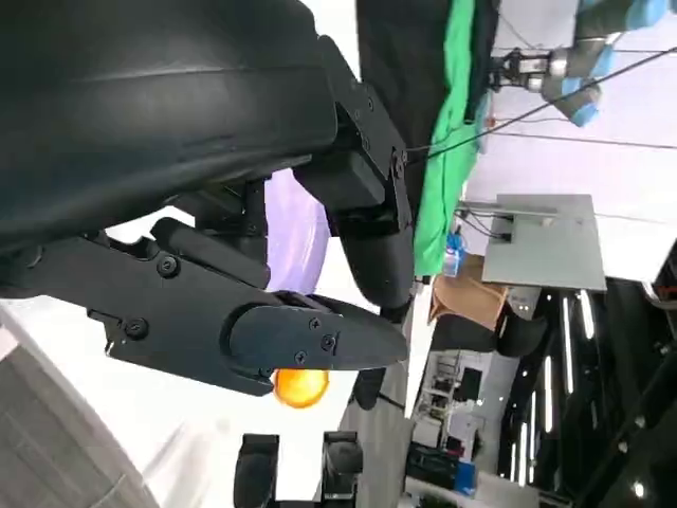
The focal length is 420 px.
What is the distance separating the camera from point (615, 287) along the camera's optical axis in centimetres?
486.5

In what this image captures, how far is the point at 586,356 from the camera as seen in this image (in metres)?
5.311

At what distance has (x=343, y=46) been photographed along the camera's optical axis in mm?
518

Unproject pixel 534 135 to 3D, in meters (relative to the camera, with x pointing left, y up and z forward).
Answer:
(-0.929, 0.585, 2.018)

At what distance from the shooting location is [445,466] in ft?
18.210

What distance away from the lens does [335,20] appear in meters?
0.486

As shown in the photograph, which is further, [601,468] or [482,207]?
[601,468]

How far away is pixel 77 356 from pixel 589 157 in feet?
7.380

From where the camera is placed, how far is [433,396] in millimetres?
5525

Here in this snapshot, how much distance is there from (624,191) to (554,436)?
4588 mm

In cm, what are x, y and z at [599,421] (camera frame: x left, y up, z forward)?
(-290.4, -189.8, 468.9)

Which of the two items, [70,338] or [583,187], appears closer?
[70,338]

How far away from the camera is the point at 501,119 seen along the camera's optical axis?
199.1cm

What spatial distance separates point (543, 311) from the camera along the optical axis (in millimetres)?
5733

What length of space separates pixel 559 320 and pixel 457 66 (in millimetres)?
5613

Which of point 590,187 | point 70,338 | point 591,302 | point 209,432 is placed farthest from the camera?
point 591,302

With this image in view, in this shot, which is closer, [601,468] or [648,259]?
[648,259]

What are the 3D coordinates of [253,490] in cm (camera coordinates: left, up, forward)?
(5.2, -13.4, 23.5)

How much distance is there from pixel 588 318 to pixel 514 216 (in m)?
4.714

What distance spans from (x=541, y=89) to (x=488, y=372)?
16.770 feet

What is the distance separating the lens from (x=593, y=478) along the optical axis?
14.689 ft

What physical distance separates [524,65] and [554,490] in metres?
5.905

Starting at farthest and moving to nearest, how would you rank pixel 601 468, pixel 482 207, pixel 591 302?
pixel 591 302, pixel 601 468, pixel 482 207
